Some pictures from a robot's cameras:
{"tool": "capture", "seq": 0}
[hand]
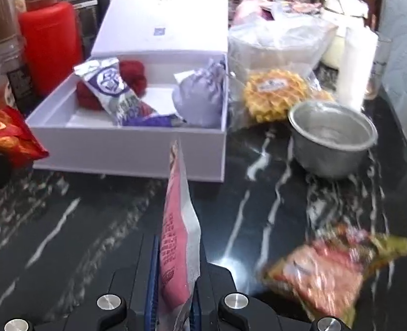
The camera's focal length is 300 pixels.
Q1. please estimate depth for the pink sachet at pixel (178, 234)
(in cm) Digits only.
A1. 10.3

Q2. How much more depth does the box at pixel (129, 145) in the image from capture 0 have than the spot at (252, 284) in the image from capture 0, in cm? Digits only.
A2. 7.2

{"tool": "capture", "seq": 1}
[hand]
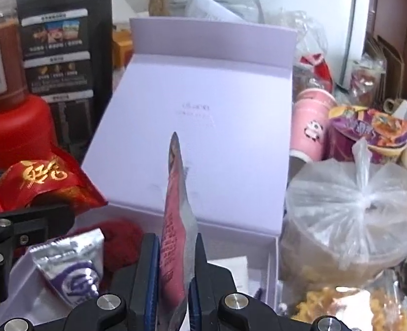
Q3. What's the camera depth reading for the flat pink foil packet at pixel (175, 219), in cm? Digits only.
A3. 10.7

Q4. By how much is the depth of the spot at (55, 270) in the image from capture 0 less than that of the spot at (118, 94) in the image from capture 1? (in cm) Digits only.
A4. 14.8

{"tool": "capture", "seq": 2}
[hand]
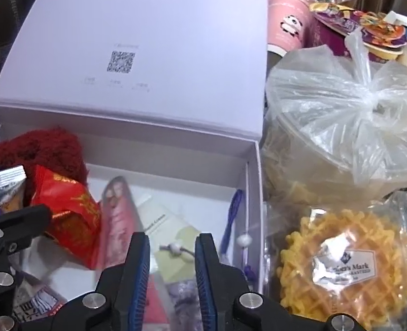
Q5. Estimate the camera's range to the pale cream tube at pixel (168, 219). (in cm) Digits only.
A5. 20.8

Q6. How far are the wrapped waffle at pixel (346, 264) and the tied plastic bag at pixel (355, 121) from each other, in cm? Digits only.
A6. 9.0

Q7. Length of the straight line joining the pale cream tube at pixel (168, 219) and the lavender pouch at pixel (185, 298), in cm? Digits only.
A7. 7.4

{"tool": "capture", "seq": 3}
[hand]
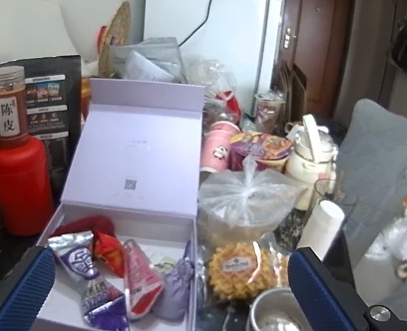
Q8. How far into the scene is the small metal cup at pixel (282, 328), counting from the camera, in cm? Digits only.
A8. 36.1

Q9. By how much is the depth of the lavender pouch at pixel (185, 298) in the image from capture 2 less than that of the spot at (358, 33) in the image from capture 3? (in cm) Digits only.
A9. 294.6

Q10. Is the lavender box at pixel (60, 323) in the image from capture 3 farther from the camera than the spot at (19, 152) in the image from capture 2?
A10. yes

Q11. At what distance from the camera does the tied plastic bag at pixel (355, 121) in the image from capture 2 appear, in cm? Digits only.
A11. 18.0

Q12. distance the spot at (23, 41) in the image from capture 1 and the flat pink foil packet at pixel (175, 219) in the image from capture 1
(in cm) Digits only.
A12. 33.3

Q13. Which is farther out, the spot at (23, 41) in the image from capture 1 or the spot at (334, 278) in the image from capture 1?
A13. spot at (23, 41) in the image from capture 1

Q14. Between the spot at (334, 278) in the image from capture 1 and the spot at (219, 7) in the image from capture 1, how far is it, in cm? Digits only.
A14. 43.4

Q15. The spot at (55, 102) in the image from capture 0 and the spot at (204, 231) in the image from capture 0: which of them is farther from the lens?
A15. spot at (55, 102) in the image from capture 0

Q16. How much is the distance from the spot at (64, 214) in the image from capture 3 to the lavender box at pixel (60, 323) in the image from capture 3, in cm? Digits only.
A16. 22.4

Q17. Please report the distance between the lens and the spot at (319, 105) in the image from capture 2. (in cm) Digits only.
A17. 18.8

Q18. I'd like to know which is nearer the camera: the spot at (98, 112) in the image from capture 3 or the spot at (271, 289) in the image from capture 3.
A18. spot at (271, 289) in the image from capture 3

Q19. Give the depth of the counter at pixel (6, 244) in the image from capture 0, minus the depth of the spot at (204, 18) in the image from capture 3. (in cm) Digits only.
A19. -76.8

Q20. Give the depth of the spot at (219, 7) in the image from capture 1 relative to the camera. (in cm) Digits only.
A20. 46.1

